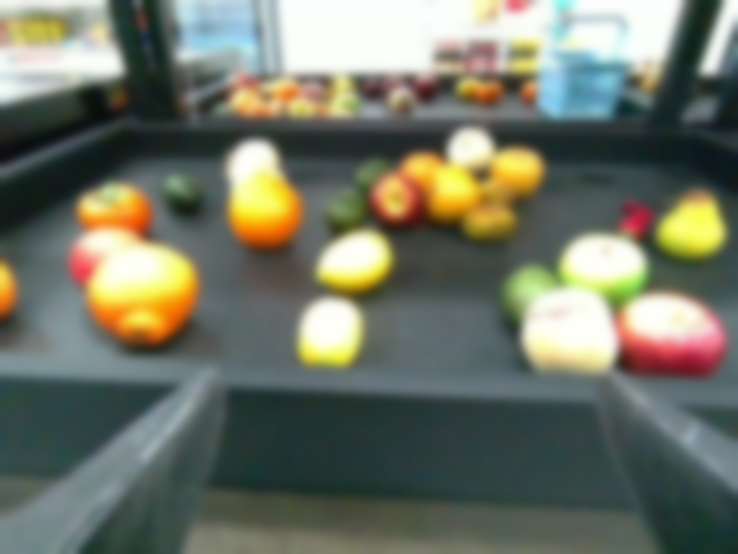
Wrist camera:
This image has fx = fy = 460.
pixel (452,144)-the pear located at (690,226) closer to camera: pear located at (690,226)
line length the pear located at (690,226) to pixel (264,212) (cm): 53.9
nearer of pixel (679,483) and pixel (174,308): pixel (679,483)
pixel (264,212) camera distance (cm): 59.7
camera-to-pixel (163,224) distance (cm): 70.1
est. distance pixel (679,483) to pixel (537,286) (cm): 39.5
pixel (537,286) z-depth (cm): 45.3
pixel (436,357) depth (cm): 43.6
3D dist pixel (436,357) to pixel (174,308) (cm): 25.1
